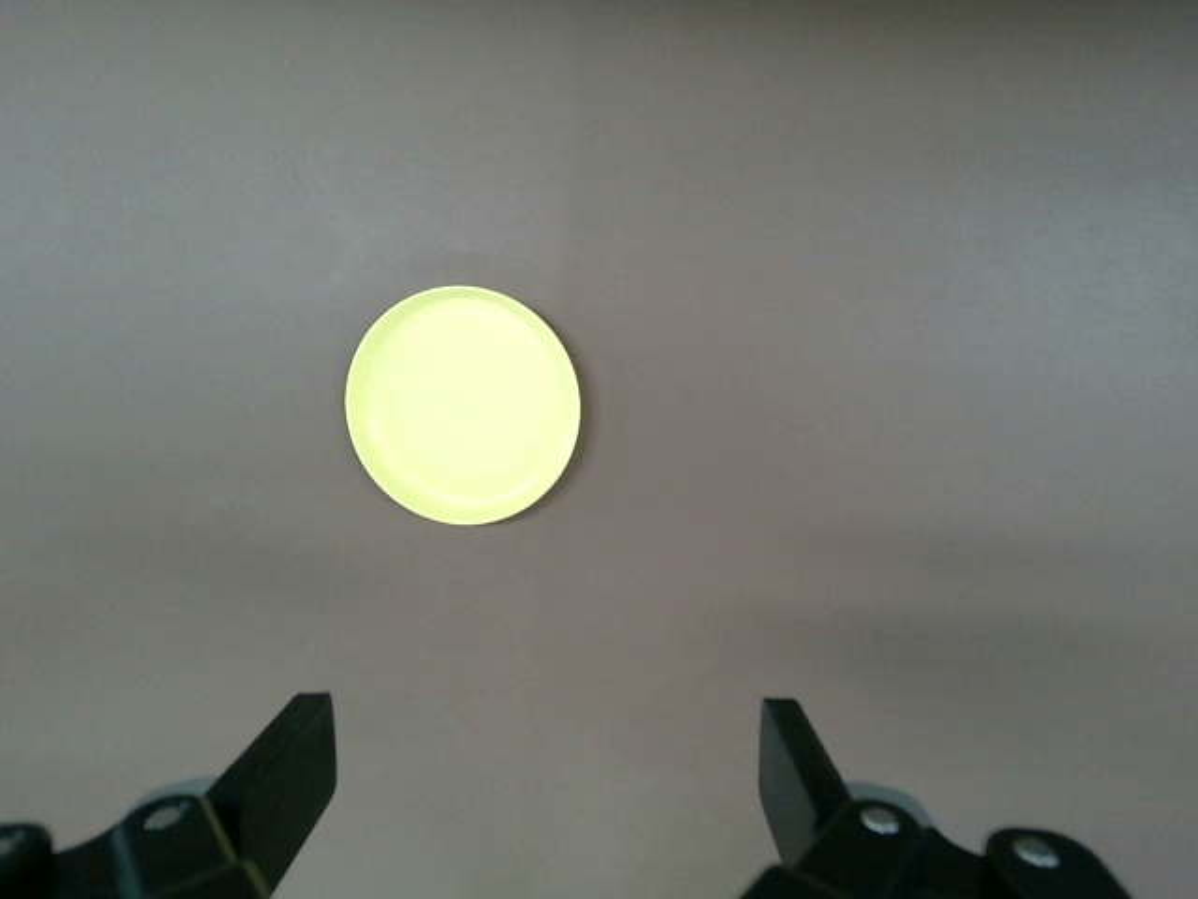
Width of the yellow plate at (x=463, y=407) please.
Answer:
Something like 18.4 cm.
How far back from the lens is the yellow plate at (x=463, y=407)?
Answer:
Looks like 57.4 cm.
